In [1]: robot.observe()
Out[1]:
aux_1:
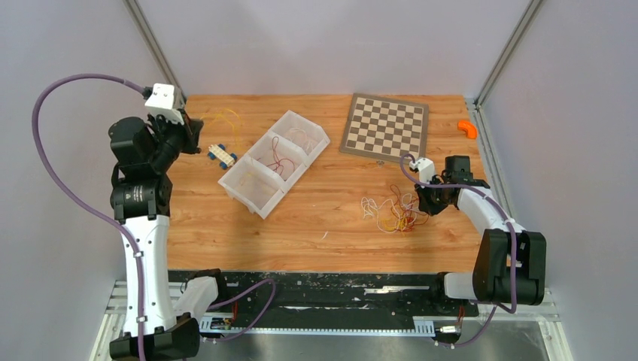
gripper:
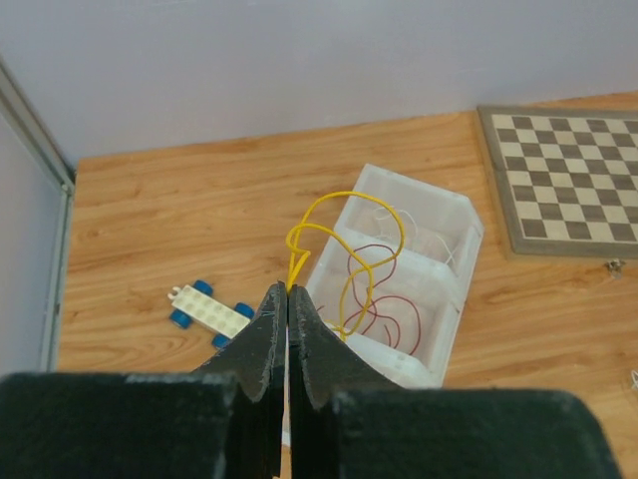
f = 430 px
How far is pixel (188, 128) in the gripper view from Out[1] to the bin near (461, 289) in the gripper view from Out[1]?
~46.8 cm
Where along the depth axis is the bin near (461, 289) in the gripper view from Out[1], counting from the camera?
~54.1 cm
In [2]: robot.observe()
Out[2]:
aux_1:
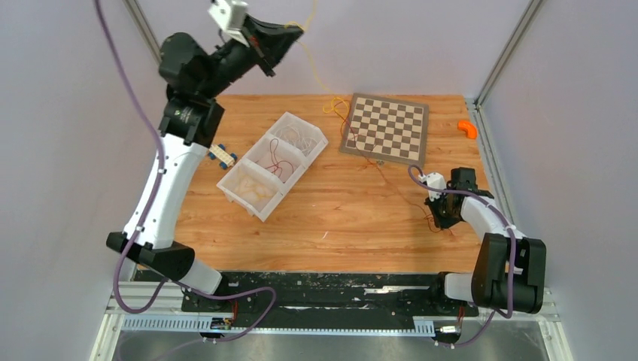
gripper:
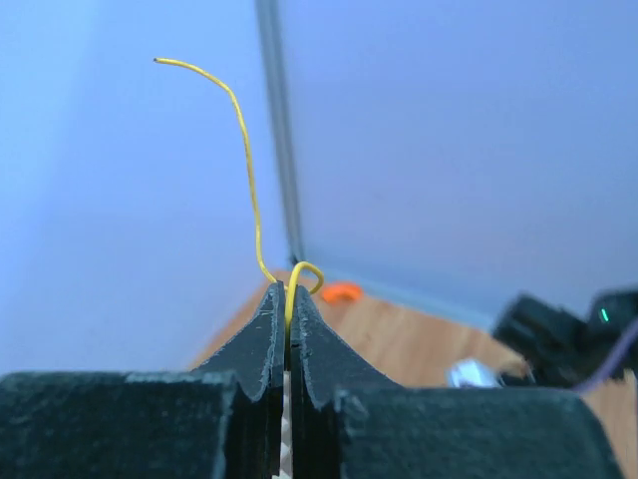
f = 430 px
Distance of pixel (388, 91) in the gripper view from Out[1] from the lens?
~69.7 cm
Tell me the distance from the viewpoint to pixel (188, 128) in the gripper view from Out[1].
~67.2 cm
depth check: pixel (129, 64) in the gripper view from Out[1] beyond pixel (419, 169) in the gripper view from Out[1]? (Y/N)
N
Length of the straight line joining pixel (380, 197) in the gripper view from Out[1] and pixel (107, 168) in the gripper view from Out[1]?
~42.9 cm
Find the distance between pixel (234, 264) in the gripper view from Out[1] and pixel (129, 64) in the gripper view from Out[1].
~30.2 cm
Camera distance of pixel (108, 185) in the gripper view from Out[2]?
~56.4 cm
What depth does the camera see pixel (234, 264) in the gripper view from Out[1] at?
~58.9 cm
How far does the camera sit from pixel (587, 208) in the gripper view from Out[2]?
~70.7 cm
